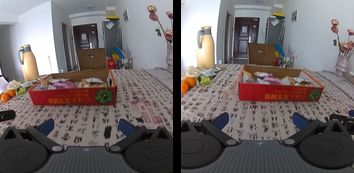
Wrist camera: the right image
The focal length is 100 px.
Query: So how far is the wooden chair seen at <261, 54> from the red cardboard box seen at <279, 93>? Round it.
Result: I get 106 centimeters.
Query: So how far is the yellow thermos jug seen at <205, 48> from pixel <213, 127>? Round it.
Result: I get 66 centimeters.
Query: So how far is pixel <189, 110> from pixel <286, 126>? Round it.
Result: I get 30 centimeters.
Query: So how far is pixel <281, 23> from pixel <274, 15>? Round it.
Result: I get 38 centimeters.
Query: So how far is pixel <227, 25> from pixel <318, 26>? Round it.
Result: I get 357 centimeters.
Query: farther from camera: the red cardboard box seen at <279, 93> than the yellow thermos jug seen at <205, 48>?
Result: No.
